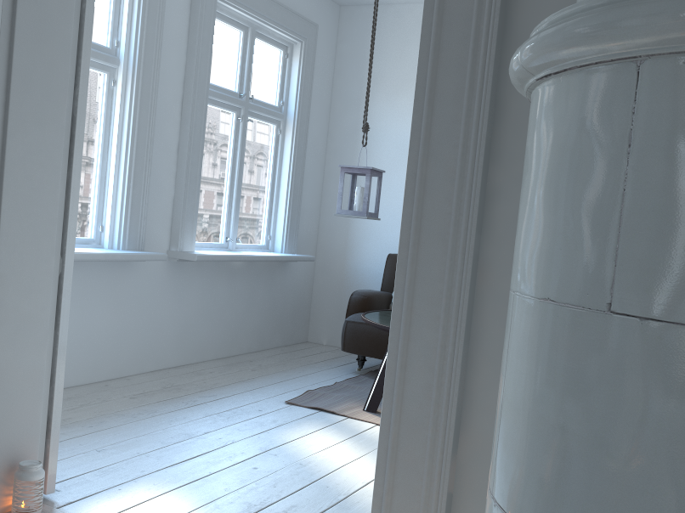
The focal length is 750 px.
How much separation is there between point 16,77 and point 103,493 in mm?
1420

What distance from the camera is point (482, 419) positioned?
1.61 meters

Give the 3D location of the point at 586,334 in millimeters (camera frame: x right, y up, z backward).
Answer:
(310, -99, -946)

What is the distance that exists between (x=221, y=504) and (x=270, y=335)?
3218 mm

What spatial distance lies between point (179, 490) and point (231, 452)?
506mm

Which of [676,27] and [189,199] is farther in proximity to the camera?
[189,199]

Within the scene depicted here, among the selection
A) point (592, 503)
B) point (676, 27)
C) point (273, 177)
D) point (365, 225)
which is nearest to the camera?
point (676, 27)

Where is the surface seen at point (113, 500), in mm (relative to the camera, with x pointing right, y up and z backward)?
(-784, -838, -2602)

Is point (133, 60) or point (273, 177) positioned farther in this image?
point (273, 177)

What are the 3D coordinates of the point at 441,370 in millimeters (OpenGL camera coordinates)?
(211, -243, -1593)

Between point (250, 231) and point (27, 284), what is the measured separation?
324 cm

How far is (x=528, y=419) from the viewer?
1039mm

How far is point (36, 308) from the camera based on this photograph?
2.42 metres

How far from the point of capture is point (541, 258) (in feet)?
3.42

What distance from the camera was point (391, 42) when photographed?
19.8 ft

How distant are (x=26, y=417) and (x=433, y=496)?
1465 mm

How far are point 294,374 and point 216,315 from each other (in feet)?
2.28

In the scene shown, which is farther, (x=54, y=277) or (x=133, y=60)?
(x=133, y=60)

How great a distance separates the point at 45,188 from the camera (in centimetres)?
240

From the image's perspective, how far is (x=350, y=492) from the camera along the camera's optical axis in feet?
9.47

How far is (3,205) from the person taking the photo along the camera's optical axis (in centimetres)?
228

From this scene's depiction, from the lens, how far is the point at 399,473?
5.37ft

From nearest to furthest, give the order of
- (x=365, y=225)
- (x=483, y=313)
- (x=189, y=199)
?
(x=483, y=313) → (x=189, y=199) → (x=365, y=225)
